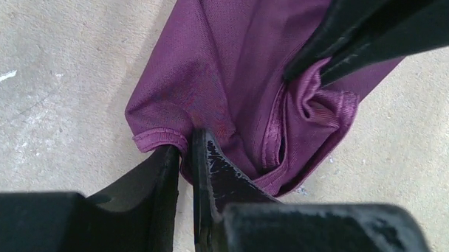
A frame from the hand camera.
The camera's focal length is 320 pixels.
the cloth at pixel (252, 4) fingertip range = 7 centimeters.
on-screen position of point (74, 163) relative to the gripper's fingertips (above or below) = Below.
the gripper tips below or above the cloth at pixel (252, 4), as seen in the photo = Below.
